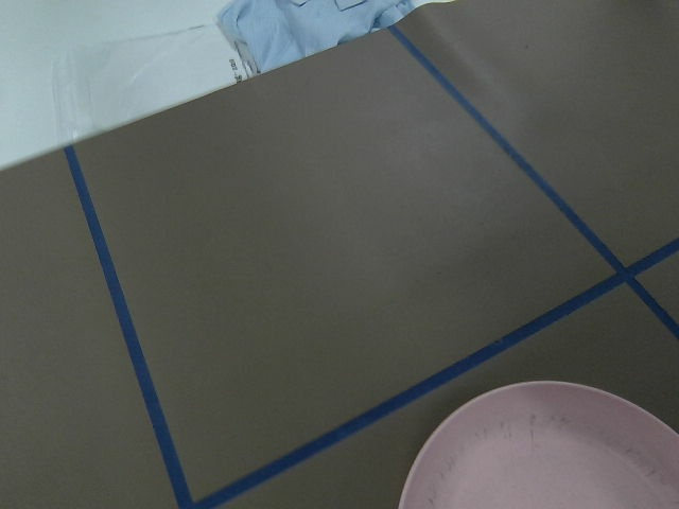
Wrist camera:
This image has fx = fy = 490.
What depth would a depth sensor at the camera report for point 476,379? Reply in plain English.
Depth: 39.1 cm.
What depth would a depth sensor at the camera report for point 201,398? Reply in plain English.
Depth: 38.5 cm.
What depth would a depth sensor at the camera report for point 661,16? Reply in plain English.
Depth: 60.5 cm.
What depth would a depth sensor at the camera report for point 291,99? Reply in plain English.
Depth: 54.4 cm.
What depth would a depth sensor at the camera report for point 581,293? Reply in plain English.
Depth: 42.5 cm.
What depth would a depth sensor at the camera report for point 664,403? Reply in plain English.
Depth: 38.0 cm.
Distance of point 191,209 relative to point 581,293? Reply in plain English.
About 36.2 cm.
